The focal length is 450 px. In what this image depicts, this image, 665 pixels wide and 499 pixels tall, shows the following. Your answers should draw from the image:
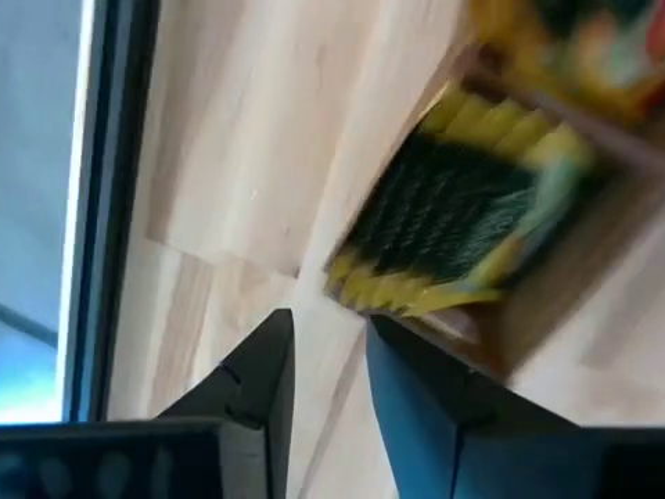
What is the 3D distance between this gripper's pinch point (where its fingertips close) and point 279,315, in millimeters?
16

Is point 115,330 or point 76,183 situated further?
point 115,330

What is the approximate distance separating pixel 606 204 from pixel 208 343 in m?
0.20

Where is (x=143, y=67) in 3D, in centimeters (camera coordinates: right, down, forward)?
(-8.8, -8.5, 20.2)

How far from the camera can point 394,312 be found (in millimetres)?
139

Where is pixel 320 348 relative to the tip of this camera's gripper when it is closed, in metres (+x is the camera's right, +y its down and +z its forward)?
(-0.007, 0.031, 0.122)

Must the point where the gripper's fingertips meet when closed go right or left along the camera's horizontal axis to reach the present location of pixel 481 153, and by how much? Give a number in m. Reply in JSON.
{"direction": "right", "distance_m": 0.037}

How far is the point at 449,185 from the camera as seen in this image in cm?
12.0

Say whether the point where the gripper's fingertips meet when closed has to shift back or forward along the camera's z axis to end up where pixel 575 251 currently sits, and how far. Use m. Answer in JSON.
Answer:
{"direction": "forward", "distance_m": 0.042}

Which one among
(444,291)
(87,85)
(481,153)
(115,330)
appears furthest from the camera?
(115,330)

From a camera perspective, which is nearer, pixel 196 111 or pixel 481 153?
pixel 481 153

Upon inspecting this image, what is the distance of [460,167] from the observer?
0.12 metres

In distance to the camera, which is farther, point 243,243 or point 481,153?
point 243,243

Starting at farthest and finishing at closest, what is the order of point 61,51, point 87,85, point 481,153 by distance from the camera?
1. point 61,51
2. point 87,85
3. point 481,153

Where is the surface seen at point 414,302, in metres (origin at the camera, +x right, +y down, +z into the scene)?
(0.024, 0.016, 0.137)

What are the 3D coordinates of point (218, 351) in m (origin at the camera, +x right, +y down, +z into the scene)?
(-0.065, 0.057, 0.247)

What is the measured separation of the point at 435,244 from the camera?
0.13m

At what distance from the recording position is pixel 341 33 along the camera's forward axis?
18.5 cm

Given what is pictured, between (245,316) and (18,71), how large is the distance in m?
1.33

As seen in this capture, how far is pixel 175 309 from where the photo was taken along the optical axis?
0.24 metres

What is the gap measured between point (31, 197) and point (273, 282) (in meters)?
1.36

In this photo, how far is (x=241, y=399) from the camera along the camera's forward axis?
0.208ft

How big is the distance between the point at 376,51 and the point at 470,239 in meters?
0.10

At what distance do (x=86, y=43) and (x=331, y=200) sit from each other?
132 millimetres

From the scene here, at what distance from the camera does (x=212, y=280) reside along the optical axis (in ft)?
0.77

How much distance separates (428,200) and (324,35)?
10.4 centimetres

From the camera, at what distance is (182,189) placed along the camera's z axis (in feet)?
0.73
